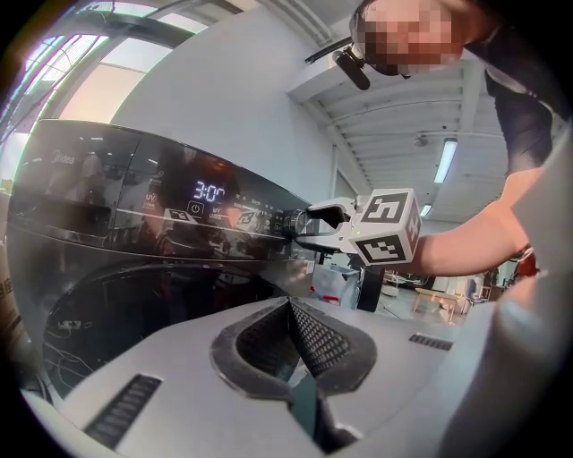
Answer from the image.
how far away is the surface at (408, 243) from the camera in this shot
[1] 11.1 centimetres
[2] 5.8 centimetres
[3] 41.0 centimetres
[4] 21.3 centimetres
1
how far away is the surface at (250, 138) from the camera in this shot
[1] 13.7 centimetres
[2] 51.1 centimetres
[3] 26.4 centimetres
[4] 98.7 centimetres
4
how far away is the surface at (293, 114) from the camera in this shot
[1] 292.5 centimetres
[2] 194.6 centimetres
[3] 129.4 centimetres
3
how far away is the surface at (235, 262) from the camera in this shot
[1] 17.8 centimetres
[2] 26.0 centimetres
1
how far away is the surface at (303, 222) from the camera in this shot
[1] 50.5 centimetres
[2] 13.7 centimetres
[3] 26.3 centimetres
3
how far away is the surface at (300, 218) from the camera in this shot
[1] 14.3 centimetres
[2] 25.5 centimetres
2
